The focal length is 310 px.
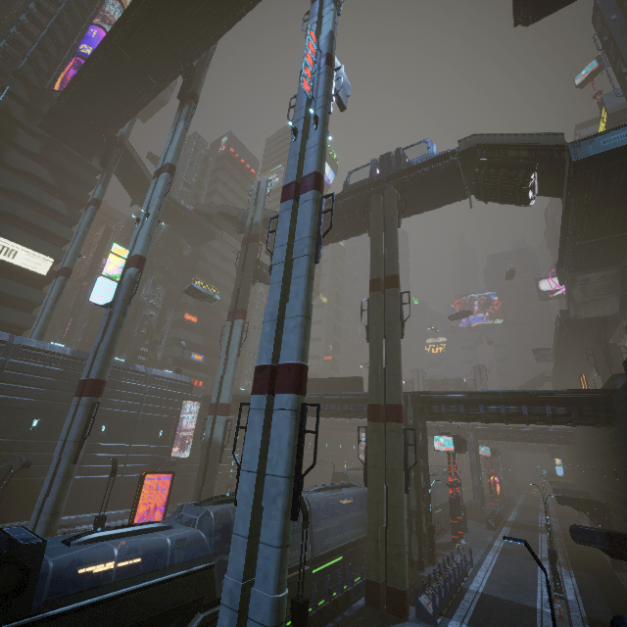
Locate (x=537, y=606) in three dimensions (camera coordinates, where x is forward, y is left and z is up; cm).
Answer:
(1794, -1281, -1679)

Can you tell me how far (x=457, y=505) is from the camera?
102ft

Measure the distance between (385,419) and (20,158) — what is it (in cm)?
5021

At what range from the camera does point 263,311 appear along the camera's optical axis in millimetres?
71250

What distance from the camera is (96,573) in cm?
884

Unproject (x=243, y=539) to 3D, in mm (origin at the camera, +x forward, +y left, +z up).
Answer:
(9781, 2185, -7046)

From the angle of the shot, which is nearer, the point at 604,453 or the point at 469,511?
the point at 604,453

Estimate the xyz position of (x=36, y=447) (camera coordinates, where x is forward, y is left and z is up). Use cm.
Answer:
(2619, 2312, -1117)

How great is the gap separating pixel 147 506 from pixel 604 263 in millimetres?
52592

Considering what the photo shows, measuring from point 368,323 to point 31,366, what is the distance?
93.5ft

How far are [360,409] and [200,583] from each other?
19097 millimetres

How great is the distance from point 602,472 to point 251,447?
115 feet

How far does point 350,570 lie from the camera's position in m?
18.1

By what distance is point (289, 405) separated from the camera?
10586mm

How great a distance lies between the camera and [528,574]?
22906mm

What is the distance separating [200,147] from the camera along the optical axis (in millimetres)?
60750

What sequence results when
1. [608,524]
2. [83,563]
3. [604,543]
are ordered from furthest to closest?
[608,524]
[604,543]
[83,563]

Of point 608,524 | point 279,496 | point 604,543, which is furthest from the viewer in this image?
point 608,524

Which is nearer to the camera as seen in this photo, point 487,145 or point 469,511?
point 487,145

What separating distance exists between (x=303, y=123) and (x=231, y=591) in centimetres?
1986

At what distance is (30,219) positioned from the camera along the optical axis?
37.5 m

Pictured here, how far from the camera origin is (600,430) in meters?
25.0

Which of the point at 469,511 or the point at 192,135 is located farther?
the point at 192,135
